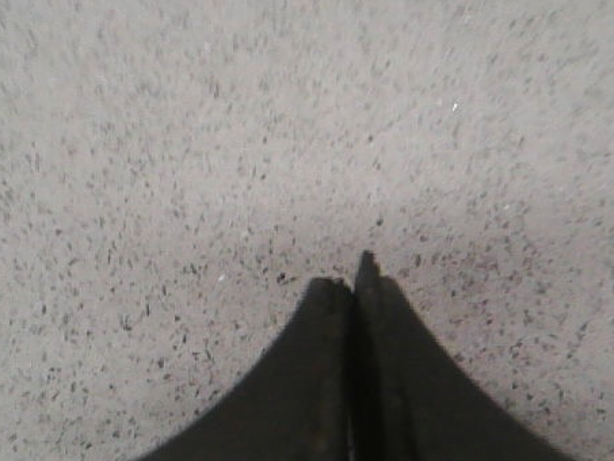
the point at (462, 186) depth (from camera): 24.2 centimetres
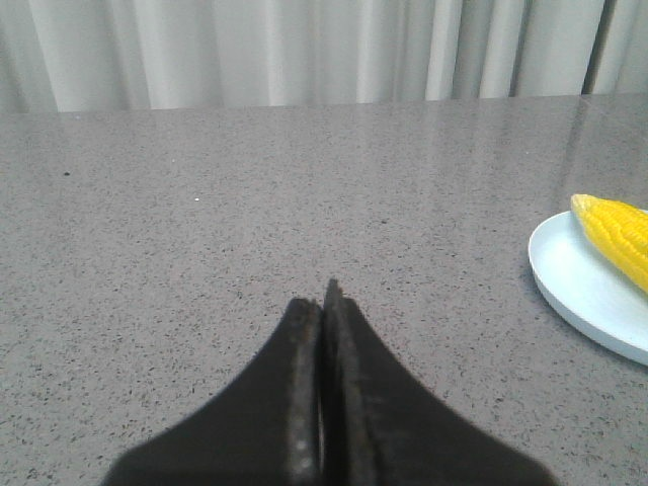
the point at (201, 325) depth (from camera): 34.8 centimetres
